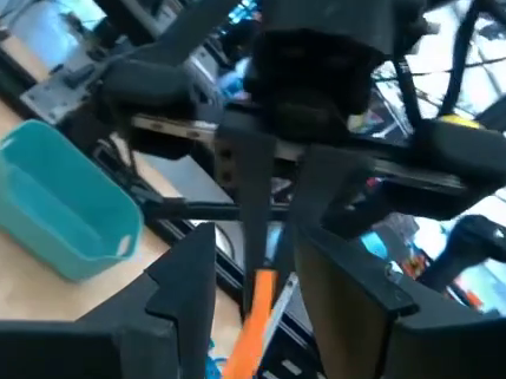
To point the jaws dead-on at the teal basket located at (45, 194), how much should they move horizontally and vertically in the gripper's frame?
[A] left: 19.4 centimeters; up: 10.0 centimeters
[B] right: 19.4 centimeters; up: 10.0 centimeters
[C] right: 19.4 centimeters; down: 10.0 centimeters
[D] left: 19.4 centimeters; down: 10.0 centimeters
[D] left: 19.4 centimeters; down: 10.0 centimeters
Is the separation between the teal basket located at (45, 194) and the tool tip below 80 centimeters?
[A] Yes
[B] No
[A] Yes
